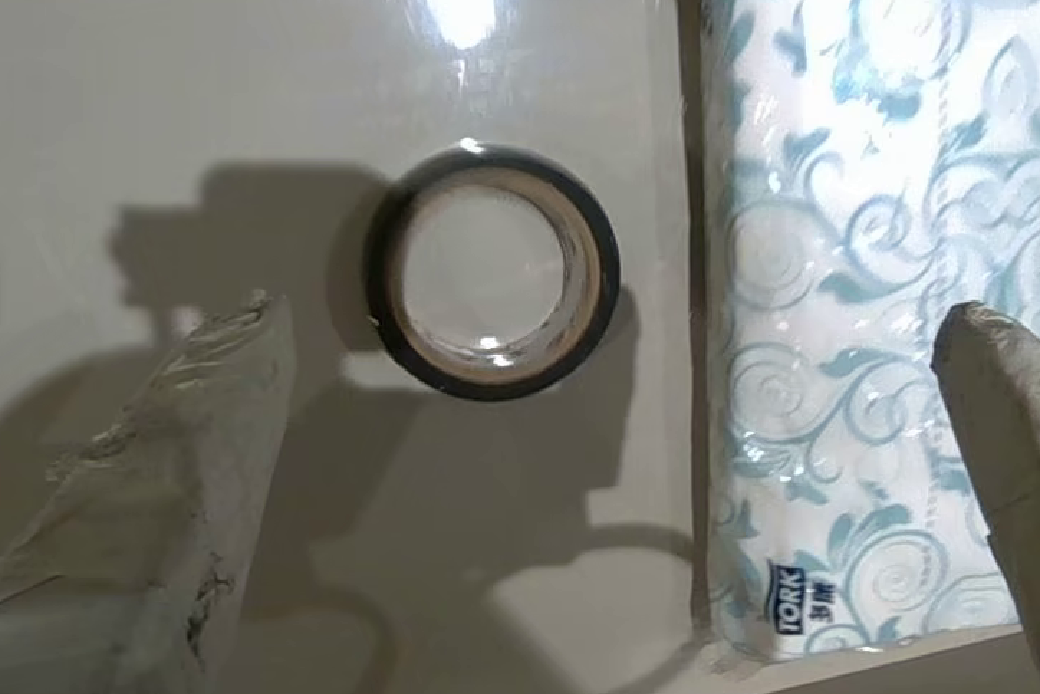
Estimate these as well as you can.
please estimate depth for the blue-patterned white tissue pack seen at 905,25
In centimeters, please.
21.8
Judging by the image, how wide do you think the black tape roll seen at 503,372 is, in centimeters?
6.9
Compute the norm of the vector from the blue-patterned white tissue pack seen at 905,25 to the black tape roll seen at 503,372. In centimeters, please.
13.4
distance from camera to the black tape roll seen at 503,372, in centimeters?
25.8
